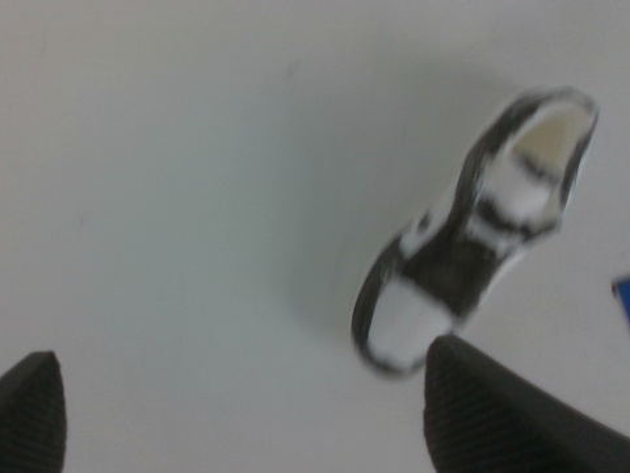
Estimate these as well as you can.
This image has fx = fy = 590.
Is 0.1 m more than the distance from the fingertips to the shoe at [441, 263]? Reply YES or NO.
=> NO
